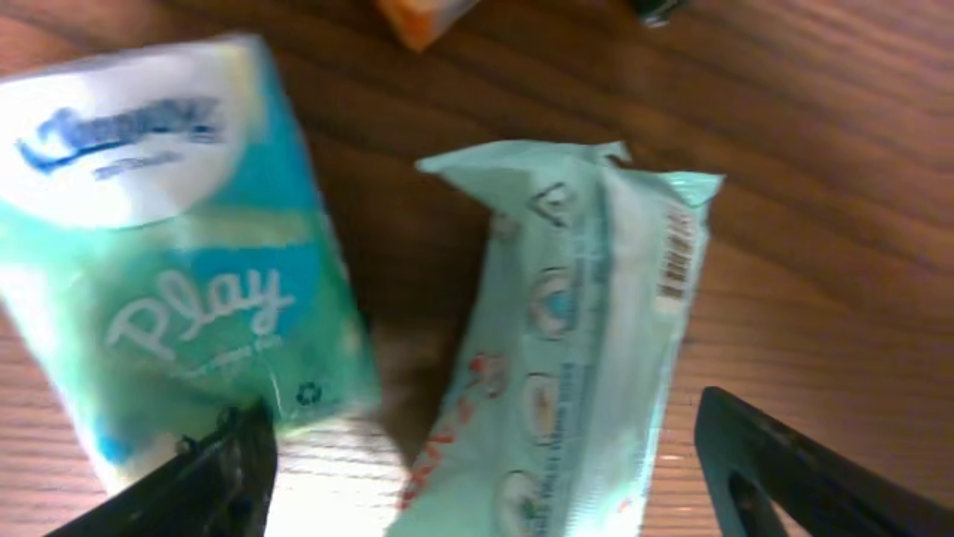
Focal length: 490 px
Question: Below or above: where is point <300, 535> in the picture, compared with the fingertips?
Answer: Below

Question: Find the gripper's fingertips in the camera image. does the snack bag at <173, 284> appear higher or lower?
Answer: Higher

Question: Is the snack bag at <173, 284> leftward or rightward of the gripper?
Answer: Left

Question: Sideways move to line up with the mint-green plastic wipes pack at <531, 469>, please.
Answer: 1.1 centimetres to the right

